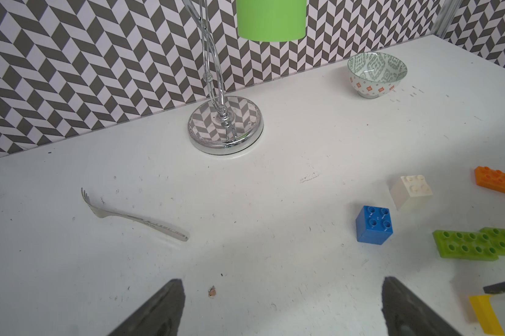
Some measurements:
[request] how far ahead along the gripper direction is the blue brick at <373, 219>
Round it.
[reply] 13 cm
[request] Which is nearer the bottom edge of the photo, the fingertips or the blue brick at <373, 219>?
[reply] The fingertips
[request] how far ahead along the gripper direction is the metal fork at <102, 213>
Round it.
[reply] 17 cm
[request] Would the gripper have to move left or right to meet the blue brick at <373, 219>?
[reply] Right
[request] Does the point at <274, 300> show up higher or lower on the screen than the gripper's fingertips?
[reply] Lower
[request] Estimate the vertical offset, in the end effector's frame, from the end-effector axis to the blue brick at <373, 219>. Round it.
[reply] Down: 8 cm
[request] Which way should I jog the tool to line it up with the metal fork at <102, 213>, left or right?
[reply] Left
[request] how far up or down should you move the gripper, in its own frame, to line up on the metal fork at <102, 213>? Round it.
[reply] Down: 11 cm
